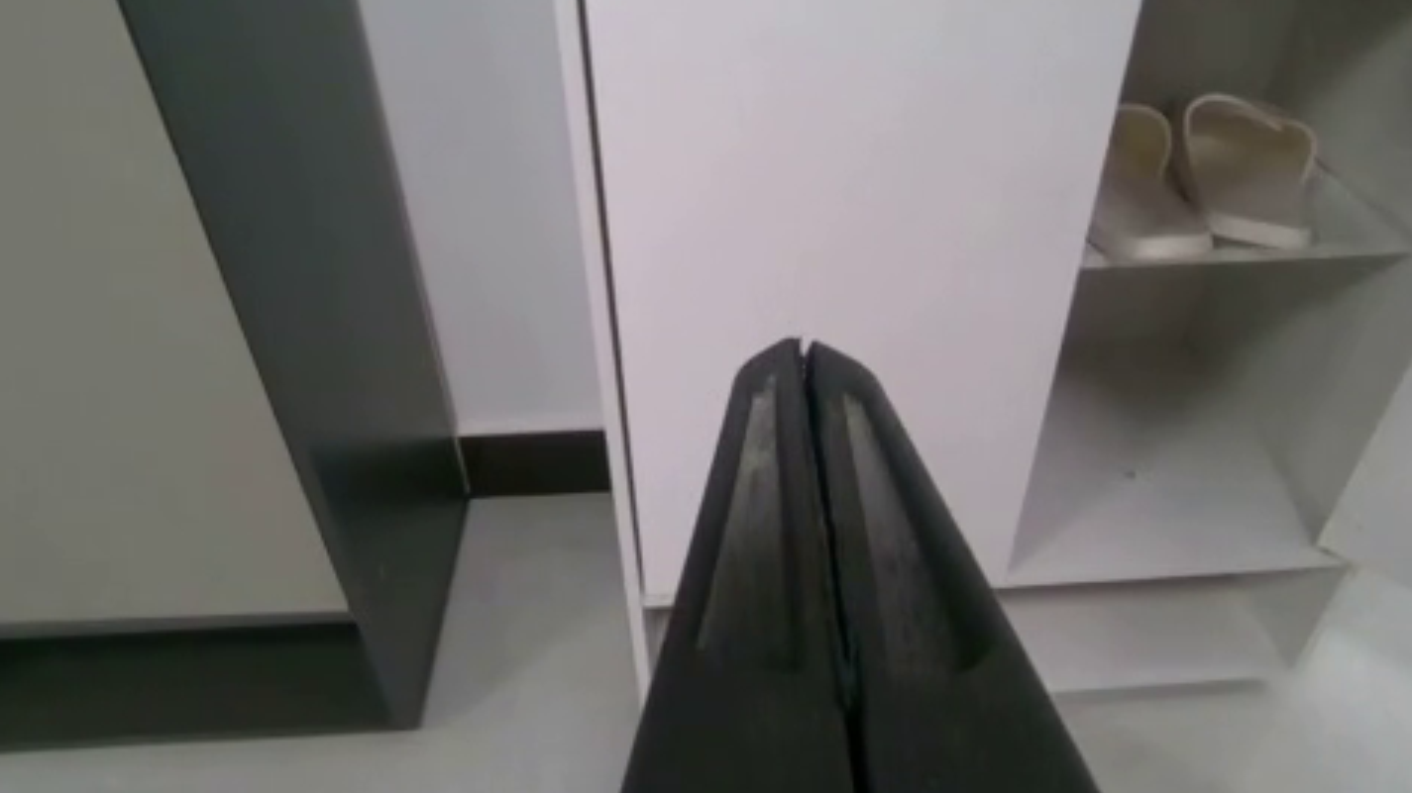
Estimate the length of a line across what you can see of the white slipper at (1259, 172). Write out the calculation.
Physical span: about 8.3 cm
Edge pixels: (1177, 169), (1308, 174)
Span in the image = sqrt((1308 - 1177)^2 + (174 - 169)^2) = 131 px
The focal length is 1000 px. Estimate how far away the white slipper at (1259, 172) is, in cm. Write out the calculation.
Depth = focal length * physical span / span in the image = 1000 * 8.3 / 131 = 63.4 cm
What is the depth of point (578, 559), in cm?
88.8
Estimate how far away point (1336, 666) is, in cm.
78.6
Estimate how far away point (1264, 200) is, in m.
0.607
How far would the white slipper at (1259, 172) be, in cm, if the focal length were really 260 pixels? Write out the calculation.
Depth = focal length * physical span / span in the image = 260 * 8.3 / 131 = 16.5 cm
